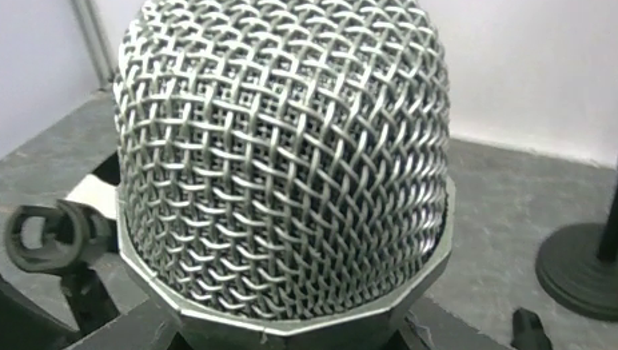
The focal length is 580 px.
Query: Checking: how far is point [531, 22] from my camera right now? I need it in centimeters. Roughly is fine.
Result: Roughly 63 centimeters
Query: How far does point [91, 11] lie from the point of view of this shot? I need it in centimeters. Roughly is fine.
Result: Roughly 96 centimeters
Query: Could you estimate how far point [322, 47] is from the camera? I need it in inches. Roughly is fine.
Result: Roughly 3 inches
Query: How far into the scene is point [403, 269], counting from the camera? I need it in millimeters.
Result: Roughly 79 millimeters
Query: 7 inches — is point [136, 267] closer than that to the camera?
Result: Yes
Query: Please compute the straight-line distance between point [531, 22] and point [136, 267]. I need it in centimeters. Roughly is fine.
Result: Roughly 64 centimeters
